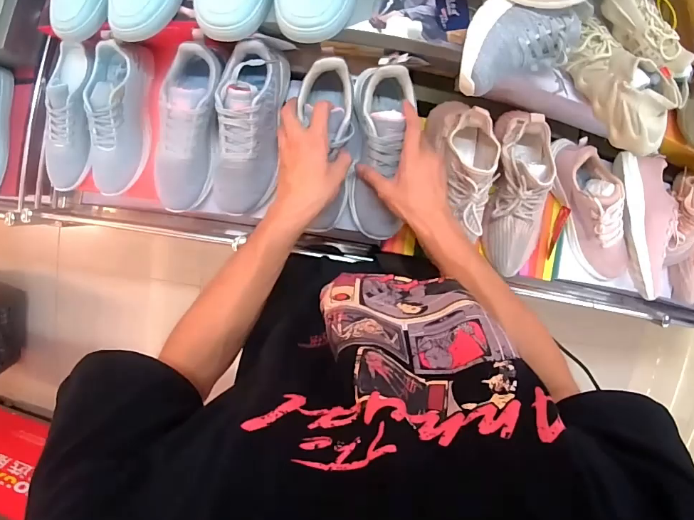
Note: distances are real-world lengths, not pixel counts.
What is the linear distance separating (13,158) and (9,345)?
1096mm

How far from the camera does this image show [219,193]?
590 millimetres

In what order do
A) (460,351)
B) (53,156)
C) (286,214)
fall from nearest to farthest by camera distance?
(460,351) → (286,214) → (53,156)

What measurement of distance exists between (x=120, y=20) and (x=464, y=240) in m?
0.493

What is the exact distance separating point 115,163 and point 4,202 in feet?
0.874

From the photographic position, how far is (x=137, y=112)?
56.9 cm

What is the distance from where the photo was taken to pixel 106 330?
1563 millimetres

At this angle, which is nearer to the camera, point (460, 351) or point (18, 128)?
point (460, 351)

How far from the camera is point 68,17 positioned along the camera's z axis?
41.9 cm

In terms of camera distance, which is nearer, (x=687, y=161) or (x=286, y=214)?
(x=286, y=214)

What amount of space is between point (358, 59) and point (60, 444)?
573 mm

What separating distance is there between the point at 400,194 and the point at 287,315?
0.194 m

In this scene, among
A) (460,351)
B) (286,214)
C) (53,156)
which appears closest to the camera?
(460,351)

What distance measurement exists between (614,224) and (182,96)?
0.637 m

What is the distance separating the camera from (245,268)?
44.4 cm

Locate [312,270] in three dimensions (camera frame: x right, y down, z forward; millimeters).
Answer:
(-41, 13, 521)

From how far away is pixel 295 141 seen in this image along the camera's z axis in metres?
0.486

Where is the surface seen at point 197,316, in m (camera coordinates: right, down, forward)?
(-0.150, 0.056, 0.421)

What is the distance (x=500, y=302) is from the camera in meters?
0.437

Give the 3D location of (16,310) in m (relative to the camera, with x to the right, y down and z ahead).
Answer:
(-1.257, 0.179, 1.319)

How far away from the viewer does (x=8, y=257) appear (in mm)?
1390

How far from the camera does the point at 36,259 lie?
1379 mm

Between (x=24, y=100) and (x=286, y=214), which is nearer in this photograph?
(x=286, y=214)
